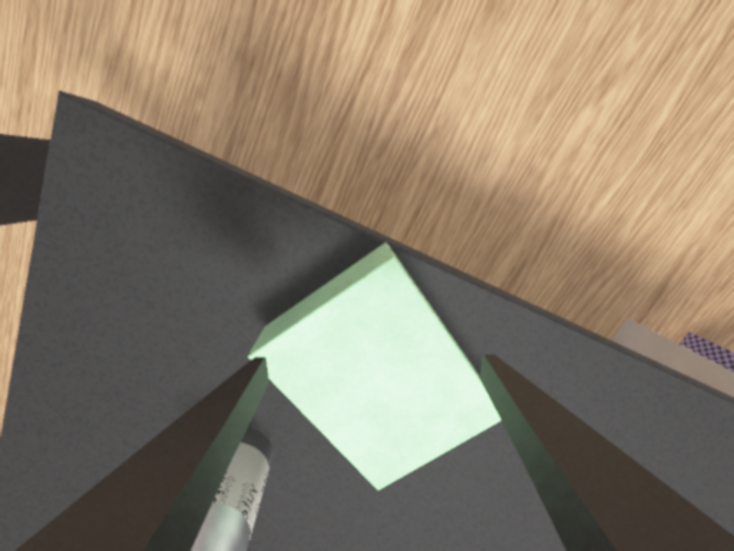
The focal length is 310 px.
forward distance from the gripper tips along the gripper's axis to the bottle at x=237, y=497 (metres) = 0.024
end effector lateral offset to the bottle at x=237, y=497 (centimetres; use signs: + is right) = -8.5
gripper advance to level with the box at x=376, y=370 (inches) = 1.7
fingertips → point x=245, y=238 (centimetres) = 12.0
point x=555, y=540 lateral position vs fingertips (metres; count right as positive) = 0.180
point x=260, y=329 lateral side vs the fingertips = left
